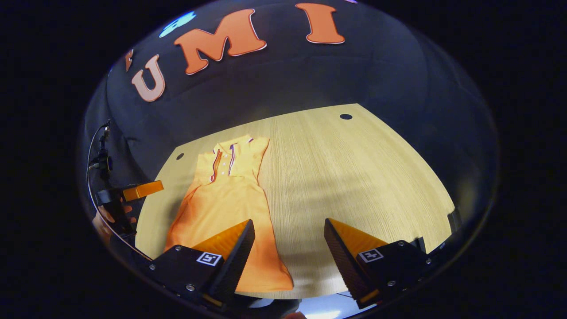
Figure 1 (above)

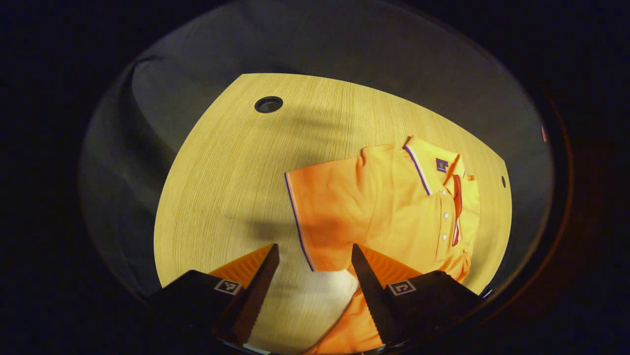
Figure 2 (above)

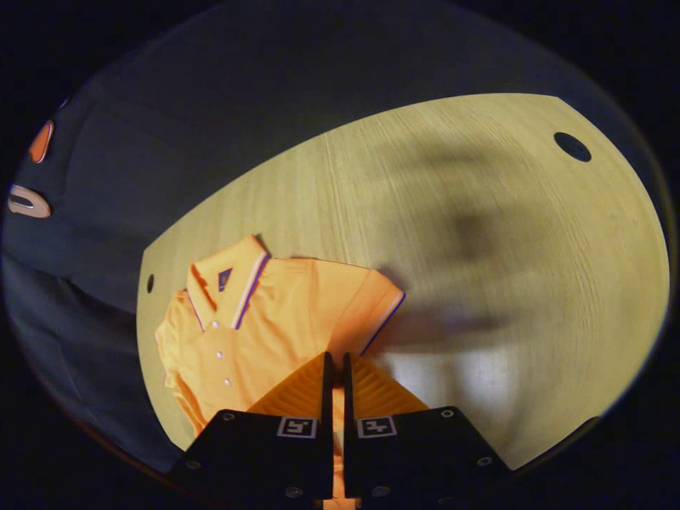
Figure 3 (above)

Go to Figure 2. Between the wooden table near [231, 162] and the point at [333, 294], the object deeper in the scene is the wooden table near [231, 162].
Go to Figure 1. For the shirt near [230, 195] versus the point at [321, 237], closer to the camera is the point at [321, 237].
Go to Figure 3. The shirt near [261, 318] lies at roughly 21.8 cm from the camera.
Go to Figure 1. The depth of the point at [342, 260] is 7.6 cm.
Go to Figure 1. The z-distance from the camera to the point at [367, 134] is 41.9 cm.
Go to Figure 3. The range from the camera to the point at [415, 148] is 21.3 cm.
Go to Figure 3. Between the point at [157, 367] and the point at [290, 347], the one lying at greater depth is the point at [157, 367].
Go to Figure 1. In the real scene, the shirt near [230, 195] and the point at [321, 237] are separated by 24.7 cm, point to point.
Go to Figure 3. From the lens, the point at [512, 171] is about 15.9 cm away.
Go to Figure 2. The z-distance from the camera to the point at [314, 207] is 20.6 cm.
